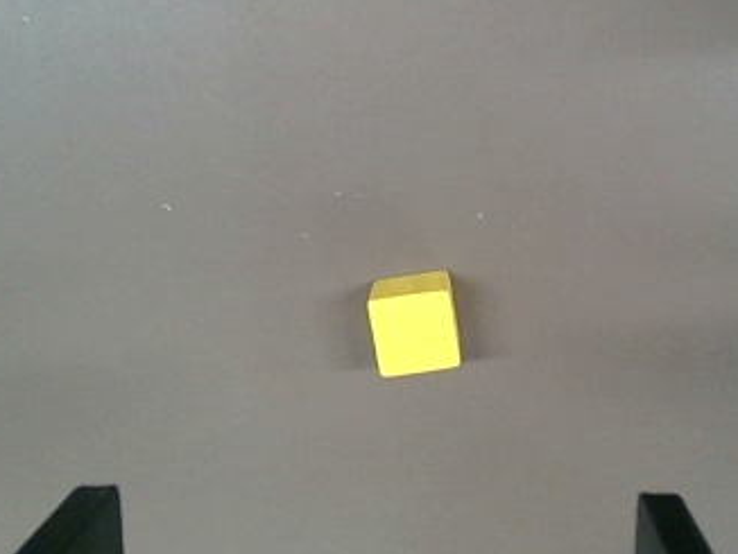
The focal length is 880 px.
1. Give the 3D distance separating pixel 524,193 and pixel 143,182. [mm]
242 mm or so.
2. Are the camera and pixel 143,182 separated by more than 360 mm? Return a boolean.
true
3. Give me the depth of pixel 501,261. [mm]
Around 562 mm.
